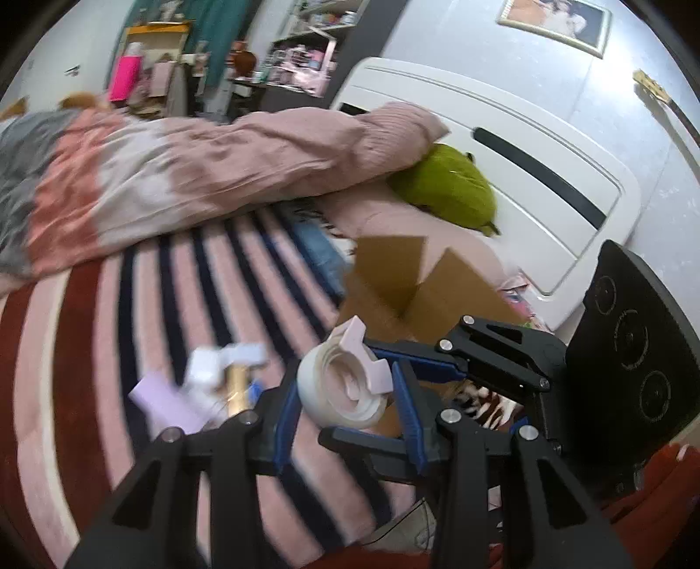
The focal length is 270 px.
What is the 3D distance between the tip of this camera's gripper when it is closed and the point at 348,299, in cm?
16.0

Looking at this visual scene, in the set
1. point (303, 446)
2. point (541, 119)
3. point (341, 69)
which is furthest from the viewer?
point (341, 69)

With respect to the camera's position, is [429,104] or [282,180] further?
[429,104]

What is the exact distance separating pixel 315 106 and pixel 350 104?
0.216 m

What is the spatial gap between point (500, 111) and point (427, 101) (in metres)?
0.322

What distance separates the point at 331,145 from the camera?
489mm

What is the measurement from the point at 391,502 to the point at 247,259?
0.435 metres

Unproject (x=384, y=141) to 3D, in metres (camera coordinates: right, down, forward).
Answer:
(0.086, -0.378, 0.572)

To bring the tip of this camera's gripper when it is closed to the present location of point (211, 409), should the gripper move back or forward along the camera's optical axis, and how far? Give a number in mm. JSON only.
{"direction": "forward", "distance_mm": 104}

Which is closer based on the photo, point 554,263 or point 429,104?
point 554,263

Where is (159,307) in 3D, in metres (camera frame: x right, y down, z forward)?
(-0.265, 0.016, 0.309)

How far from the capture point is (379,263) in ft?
1.038

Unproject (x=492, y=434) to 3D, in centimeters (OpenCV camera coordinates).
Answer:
(4.7, 4.5, 7.1)

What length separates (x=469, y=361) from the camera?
125mm

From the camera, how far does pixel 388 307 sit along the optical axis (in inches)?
15.09

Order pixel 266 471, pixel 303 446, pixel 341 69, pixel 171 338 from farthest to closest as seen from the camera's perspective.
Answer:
pixel 341 69, pixel 171 338, pixel 303 446, pixel 266 471

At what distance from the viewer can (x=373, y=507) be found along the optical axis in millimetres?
227

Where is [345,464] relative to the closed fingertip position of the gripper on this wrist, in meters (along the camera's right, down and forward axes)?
(-0.003, 0.152, 0.126)

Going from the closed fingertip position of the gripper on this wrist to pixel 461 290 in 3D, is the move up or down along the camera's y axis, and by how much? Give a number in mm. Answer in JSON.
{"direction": "up", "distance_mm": 43}

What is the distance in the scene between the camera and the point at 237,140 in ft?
1.472

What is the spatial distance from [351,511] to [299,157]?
23.27 inches

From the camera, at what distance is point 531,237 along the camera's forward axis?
2.157 ft

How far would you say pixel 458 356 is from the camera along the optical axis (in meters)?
0.128

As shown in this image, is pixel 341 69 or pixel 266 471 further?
pixel 341 69

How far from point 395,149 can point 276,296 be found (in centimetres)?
46.4

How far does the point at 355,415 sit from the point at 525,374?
0.291 feet

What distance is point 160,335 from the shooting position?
28.1cm
